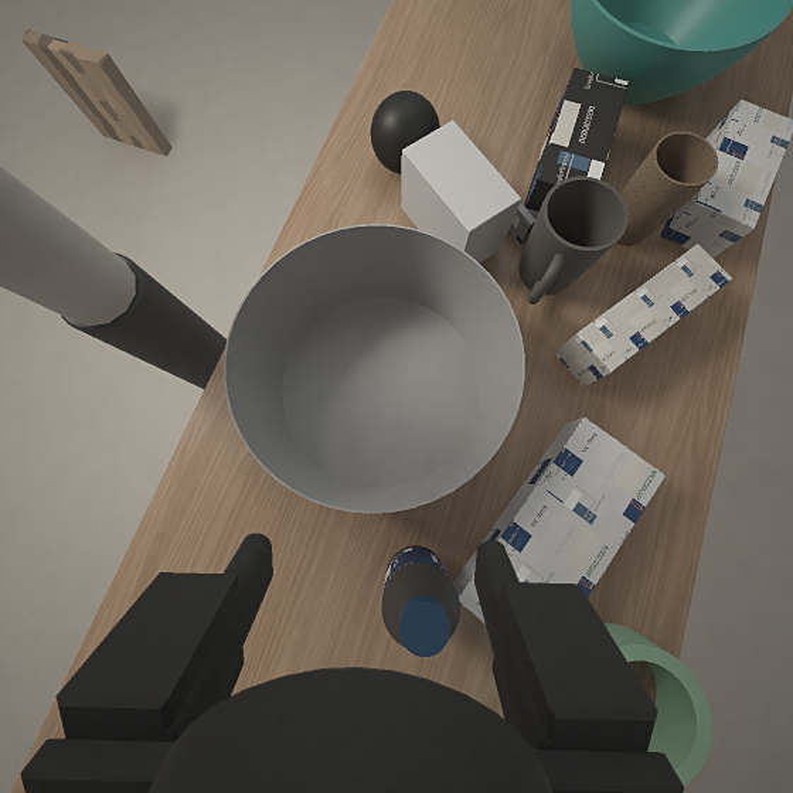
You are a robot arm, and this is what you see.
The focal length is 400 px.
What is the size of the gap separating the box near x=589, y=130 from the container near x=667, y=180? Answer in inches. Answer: 1.1
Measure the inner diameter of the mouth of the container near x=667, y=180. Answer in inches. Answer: 2.0
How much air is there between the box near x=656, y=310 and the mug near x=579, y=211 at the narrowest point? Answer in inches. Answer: 1.6
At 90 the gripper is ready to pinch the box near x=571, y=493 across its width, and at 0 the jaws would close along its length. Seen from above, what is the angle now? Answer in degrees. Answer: 53
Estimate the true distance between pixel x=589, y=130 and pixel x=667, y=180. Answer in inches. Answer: 3.8
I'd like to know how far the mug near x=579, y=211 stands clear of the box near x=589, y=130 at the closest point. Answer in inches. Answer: 0.4
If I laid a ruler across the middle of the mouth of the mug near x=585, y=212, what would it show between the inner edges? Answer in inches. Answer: 2.6
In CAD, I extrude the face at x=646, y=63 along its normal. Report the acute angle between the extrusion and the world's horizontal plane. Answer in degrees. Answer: 15
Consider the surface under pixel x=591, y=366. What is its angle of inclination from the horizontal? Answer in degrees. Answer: 90
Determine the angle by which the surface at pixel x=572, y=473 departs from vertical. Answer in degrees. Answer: 90
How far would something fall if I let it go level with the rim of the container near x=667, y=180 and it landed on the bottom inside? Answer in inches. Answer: 3.5
